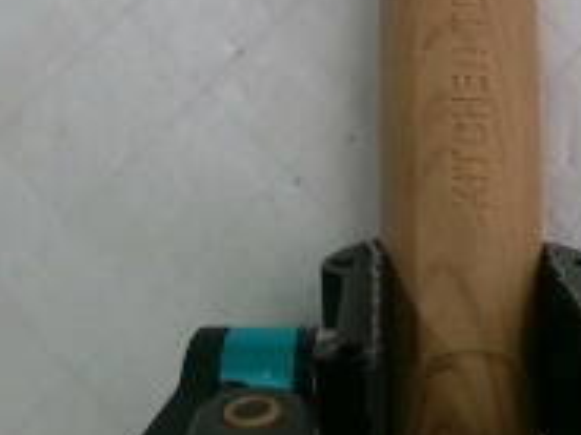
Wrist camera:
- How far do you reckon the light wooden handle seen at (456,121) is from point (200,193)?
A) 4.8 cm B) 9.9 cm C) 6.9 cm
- A
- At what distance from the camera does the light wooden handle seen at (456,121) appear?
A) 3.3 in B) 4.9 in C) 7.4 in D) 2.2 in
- A
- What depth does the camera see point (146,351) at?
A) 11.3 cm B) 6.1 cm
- A
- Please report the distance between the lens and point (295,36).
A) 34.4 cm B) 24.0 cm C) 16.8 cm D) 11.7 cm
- D
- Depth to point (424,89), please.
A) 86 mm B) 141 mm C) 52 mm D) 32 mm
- A
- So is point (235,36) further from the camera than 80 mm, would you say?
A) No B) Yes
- B
